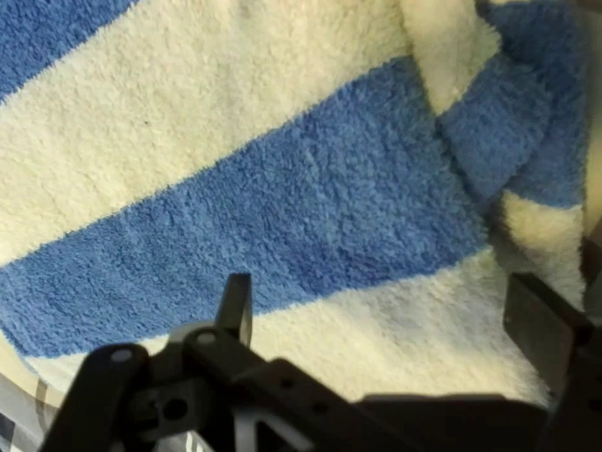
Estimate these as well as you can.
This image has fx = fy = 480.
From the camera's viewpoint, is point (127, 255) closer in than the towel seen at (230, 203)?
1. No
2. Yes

1

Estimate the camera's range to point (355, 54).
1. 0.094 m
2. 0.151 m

2

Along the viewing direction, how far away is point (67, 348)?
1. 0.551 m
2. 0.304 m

2

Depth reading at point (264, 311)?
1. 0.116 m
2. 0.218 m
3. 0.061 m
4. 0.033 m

2

